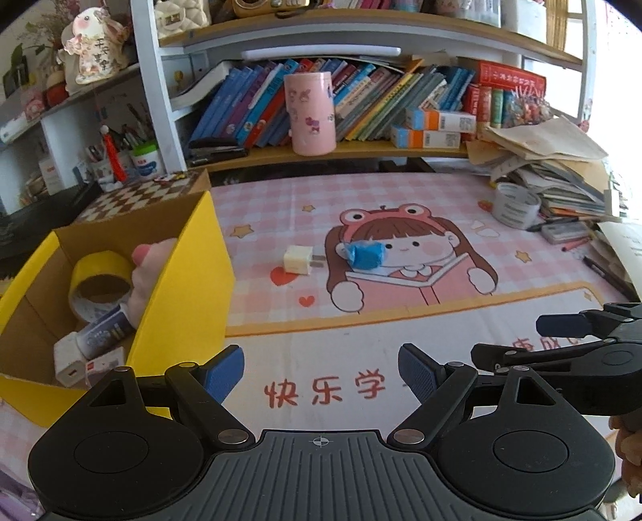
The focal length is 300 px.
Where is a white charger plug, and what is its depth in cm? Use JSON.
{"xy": [297, 260], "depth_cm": 33.0}
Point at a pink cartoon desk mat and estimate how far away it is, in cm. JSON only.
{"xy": [401, 320], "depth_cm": 28.4}
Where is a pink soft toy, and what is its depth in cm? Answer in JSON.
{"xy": [148, 272], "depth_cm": 22.6}
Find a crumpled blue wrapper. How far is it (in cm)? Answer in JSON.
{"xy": [366, 254], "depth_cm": 33.1}
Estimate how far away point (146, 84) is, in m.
0.404
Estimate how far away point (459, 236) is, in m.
0.383
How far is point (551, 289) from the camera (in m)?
0.293
